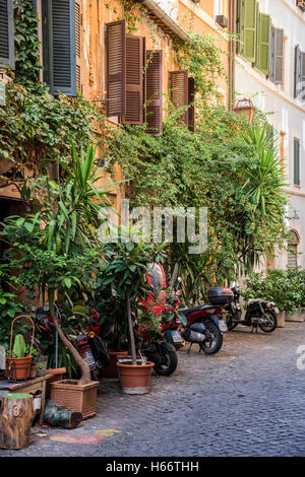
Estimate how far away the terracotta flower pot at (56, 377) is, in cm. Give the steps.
Edge pixels: (50, 368), (49, 398)
Physical span ≈ 30.9 cm
Span in the image = sqrt((50 - 49)^2 + (398 - 368)^2) = 30 px
Focal length ≈ 690 px
Distance = focal length * physical span / span in the image = 690 * 30.9 / 30 = 710.7 cm
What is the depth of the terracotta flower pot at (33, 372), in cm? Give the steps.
Edge pixels: (34, 364), (32, 378)
Physical span ≈ 13.8 cm
Span in the image = sqrt((34 - 32)^2 + (378 - 364)^2) = 14 px
Distance = focal length * physical span / span in the image = 690 * 13.8 / 14 = 680.1 cm
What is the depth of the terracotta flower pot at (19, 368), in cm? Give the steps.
Edge pixels: (19, 357), (19, 381)
Physical span ≈ 22.4 cm
Span in the image = 381 - 357 = 24 px
Distance = focal length * physical span / span in the image = 690 * 22.4 / 24 = 644.0 cm
